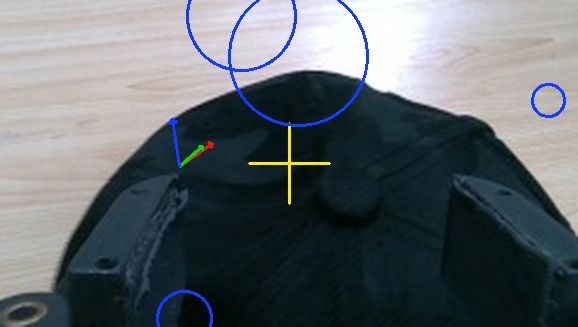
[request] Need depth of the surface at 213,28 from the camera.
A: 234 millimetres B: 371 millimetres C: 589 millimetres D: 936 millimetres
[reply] B: 371 millimetres
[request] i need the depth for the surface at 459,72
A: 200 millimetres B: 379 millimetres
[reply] B: 379 millimetres
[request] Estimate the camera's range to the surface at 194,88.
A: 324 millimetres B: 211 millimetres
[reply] A: 324 millimetres
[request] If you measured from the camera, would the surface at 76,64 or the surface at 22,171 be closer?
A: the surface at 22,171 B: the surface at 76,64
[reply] A: the surface at 22,171
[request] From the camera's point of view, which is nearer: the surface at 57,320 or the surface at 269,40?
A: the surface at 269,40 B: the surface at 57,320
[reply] B: the surface at 57,320
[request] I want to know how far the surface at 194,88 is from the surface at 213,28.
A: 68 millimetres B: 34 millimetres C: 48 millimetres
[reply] A: 68 millimetres
